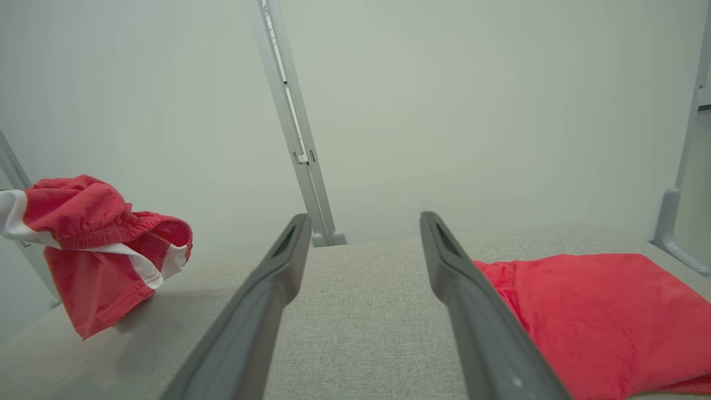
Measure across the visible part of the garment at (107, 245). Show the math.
Physical size ≈ 16.1 cm
Opposite edges: (55, 179), (148, 298)
Apparent size = sqrt((148 - 55)^2 + (298 - 179)^2) = 151 px
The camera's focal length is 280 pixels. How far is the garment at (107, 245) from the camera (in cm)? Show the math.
Depth = focal length * physical size / apparent size = 280 * 16.1 / 151 = 29.9 cm
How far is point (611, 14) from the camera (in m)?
0.585
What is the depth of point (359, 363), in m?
0.272
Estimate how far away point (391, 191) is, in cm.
80.1
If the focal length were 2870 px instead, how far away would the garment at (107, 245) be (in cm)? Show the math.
Depth = focal length * physical size / apparent size = 2870 * 16.1 / 151 = 306.0 cm
